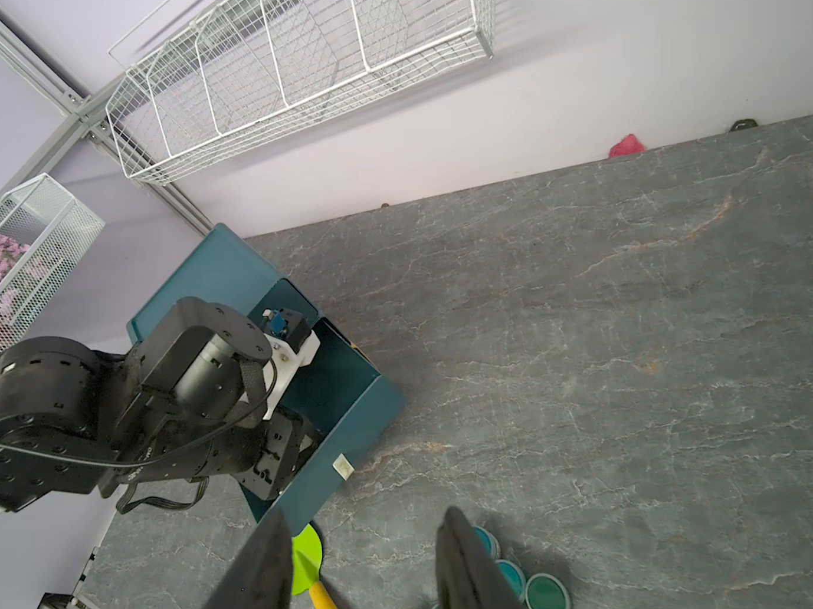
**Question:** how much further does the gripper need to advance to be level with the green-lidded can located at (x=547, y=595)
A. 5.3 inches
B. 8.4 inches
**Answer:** A. 5.3 inches

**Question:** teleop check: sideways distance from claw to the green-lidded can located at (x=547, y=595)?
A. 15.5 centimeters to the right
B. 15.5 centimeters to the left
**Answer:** A. 15.5 centimeters to the right

